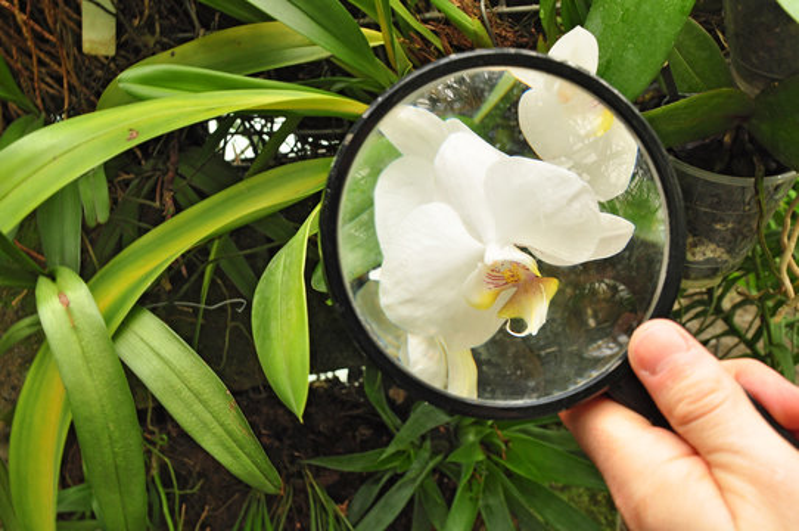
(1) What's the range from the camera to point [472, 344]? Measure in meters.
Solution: Estimated at 0.251 m.
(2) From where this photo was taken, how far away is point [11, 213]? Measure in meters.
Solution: 0.263 m.
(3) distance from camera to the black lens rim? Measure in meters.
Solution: 0.229 m, roughly.
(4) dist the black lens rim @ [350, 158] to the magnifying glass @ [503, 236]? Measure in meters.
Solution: About 0.049 m, straight-line.
